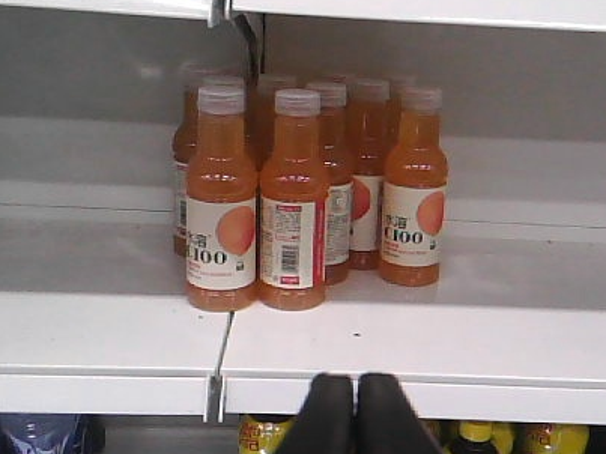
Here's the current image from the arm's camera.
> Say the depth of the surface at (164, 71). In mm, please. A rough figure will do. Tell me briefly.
Around 849 mm.
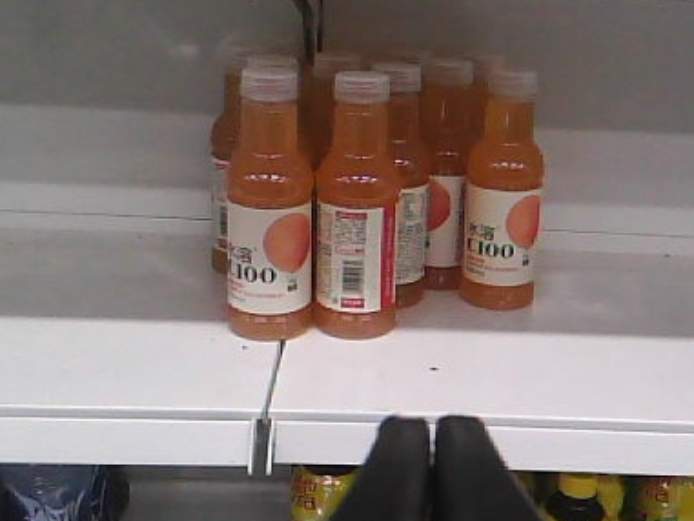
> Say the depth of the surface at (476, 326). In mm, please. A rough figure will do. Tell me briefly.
Around 715 mm.
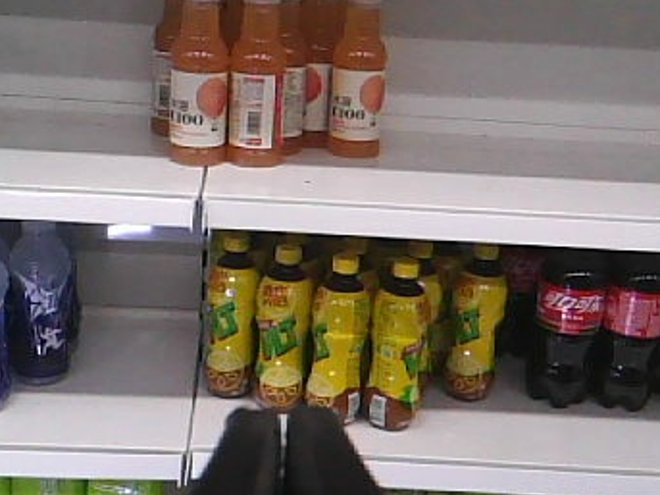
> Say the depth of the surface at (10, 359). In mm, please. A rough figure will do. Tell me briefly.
Around 1157 mm.
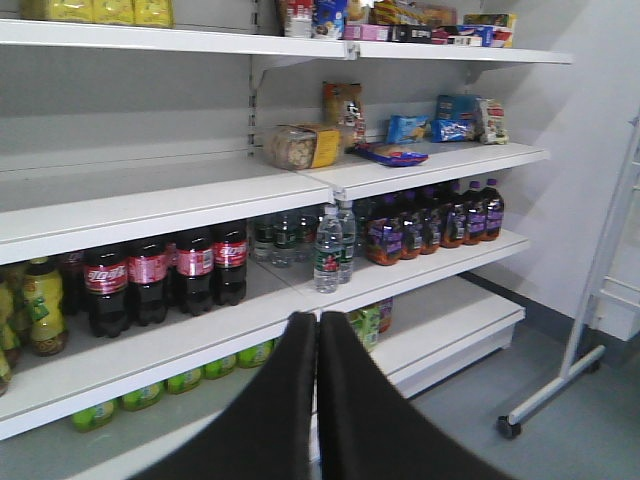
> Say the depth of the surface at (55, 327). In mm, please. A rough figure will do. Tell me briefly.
Around 930 mm.
